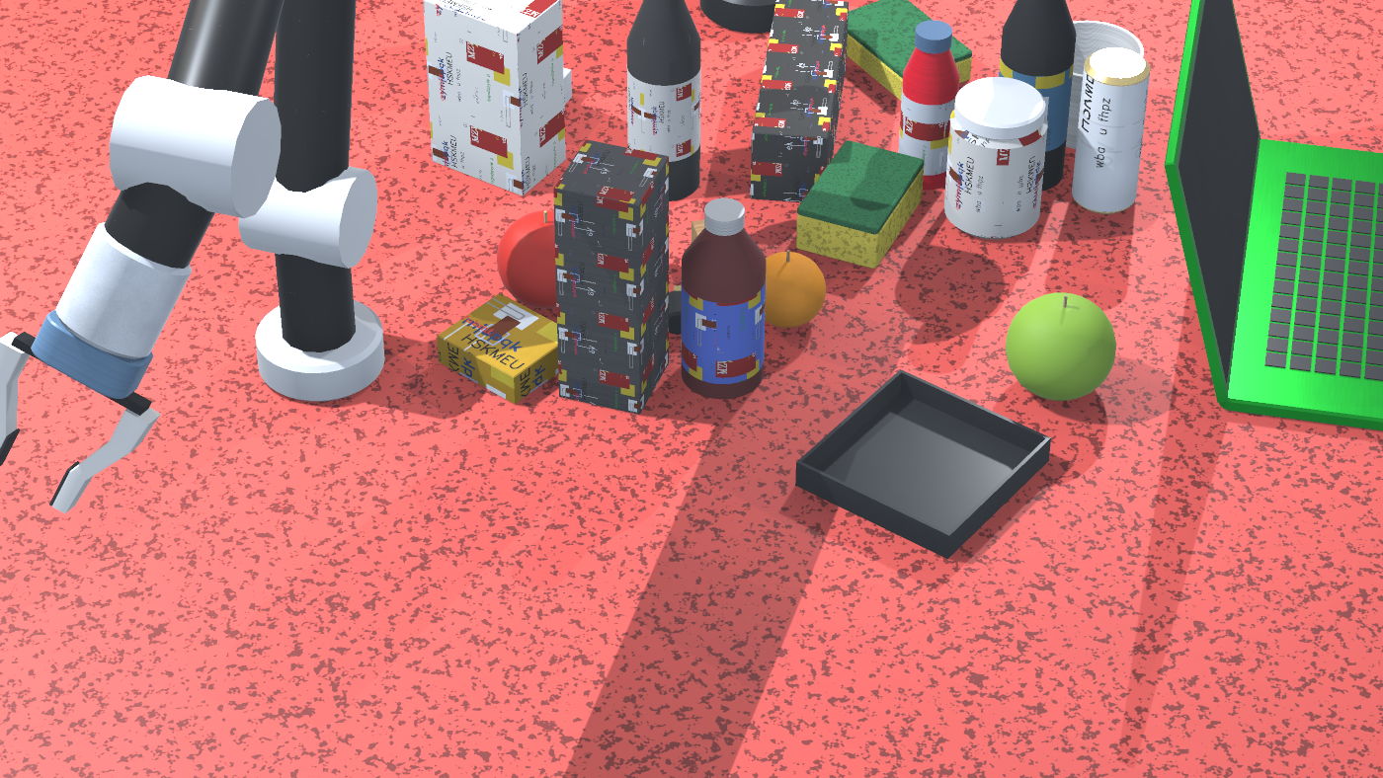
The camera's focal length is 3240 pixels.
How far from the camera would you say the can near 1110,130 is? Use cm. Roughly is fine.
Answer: 261
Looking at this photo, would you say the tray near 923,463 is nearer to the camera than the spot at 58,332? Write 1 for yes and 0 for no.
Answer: 0
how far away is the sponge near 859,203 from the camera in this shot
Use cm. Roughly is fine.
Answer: 261
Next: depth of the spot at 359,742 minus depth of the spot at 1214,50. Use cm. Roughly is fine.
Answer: -35
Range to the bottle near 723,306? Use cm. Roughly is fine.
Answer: 242
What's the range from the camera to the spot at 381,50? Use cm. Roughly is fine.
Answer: 285
